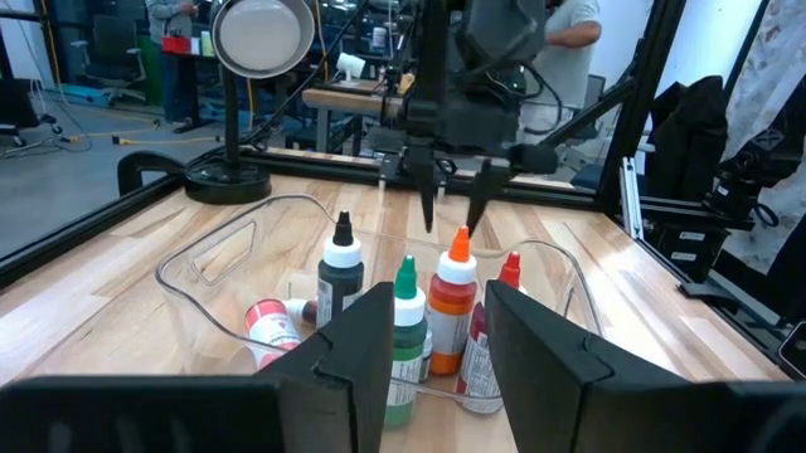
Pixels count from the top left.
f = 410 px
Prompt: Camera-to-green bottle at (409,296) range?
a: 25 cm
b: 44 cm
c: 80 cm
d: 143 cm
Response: a

